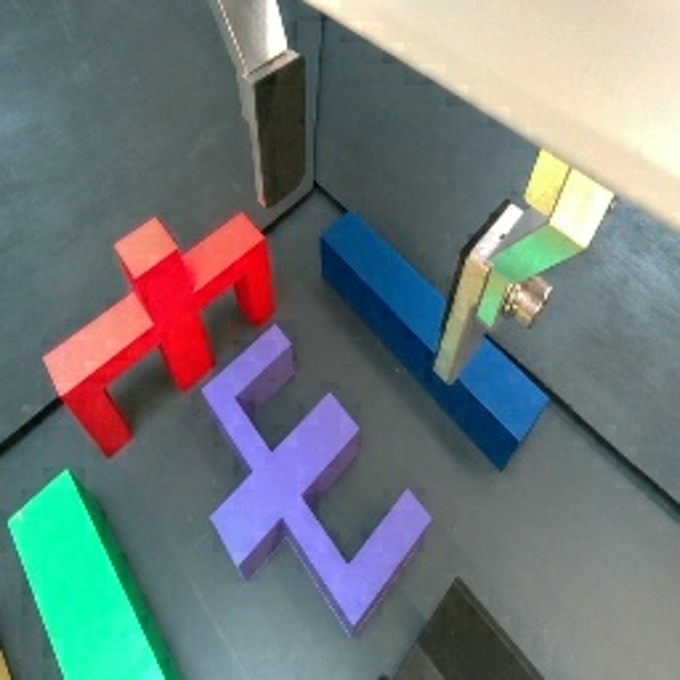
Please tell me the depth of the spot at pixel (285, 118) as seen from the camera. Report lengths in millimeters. 163 mm
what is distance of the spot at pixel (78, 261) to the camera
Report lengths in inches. 12.7 in
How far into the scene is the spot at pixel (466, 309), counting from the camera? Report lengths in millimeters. 121 mm
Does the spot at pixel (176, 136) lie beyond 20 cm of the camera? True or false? true
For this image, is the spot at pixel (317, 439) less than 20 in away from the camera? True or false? true
